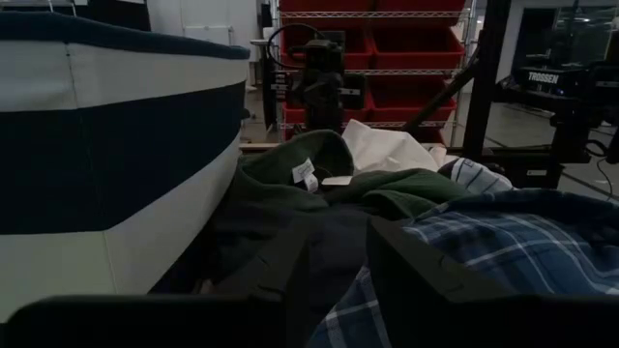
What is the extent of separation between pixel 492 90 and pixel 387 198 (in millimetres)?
553

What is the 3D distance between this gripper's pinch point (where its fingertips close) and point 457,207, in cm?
12.0

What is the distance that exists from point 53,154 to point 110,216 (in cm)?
4.1

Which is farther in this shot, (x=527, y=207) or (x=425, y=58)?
(x=425, y=58)

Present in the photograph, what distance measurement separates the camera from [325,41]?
1.925 ft

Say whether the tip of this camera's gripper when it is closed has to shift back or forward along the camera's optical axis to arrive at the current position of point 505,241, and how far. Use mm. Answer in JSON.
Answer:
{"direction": "forward", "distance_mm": 38}

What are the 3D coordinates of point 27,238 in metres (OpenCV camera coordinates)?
(-0.151, 0.032, 0.165)

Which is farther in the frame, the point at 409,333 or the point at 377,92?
the point at 377,92

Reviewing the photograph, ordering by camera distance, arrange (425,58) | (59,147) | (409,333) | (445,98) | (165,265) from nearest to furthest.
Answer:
(409,333) < (59,147) < (165,265) < (445,98) < (425,58)

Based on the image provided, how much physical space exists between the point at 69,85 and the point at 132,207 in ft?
0.243

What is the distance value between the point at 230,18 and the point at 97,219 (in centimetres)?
457.8

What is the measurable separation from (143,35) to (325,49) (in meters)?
0.446

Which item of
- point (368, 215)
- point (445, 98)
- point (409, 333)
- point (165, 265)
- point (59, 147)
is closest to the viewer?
point (409, 333)

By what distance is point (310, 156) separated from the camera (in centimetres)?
39.9

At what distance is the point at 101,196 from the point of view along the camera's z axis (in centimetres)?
16.1

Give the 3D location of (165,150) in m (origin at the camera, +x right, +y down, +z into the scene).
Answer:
(-0.094, -0.018, 0.201)

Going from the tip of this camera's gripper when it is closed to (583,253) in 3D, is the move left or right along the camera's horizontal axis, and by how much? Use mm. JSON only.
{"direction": "right", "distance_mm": 119}

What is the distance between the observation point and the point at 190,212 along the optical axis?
10.28 inches

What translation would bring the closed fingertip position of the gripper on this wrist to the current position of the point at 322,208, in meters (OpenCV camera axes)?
(0.002, 0.015, 0.243)

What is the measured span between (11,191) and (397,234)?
0.596ft

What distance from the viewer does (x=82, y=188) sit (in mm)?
156

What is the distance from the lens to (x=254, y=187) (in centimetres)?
30.7

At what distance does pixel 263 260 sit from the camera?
72mm

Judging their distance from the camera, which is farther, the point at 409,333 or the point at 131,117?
the point at 131,117

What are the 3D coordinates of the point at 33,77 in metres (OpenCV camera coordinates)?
(-0.116, -0.042, 0.129)

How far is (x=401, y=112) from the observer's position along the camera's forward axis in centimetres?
210.2

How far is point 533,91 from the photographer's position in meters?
0.807
